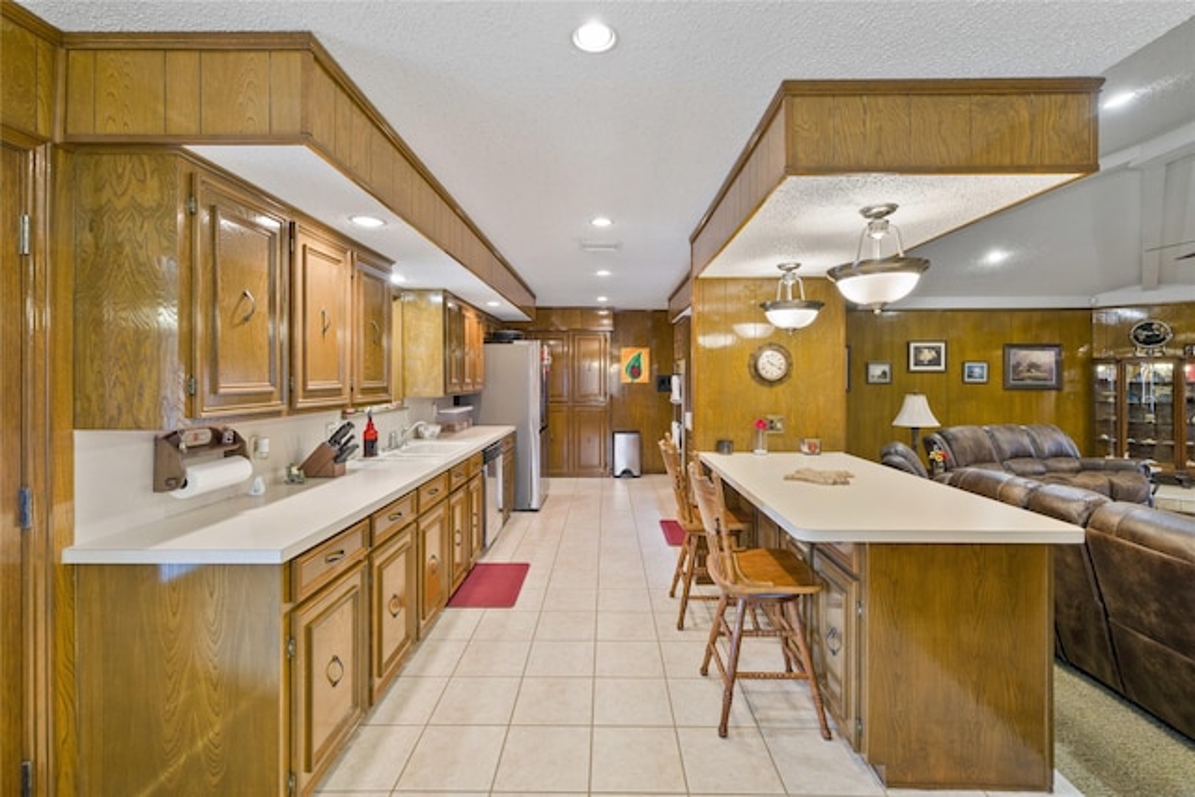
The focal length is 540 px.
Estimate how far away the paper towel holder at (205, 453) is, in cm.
191.3
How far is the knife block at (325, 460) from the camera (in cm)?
276.2
